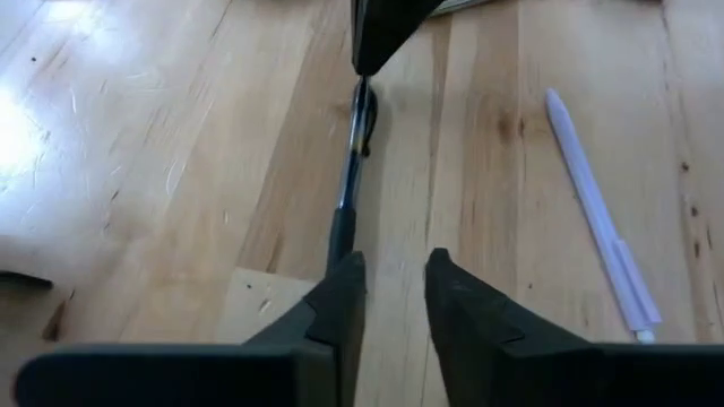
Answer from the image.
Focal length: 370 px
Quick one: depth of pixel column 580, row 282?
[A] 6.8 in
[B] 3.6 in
[A]
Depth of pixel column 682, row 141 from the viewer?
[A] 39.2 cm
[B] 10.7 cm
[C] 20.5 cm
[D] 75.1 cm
[C]
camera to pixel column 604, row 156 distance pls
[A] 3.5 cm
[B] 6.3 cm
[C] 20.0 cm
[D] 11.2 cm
[C]
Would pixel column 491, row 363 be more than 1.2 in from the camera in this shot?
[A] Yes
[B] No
[A]
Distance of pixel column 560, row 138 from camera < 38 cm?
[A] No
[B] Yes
[B]
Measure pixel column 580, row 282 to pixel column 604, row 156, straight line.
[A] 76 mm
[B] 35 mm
[A]
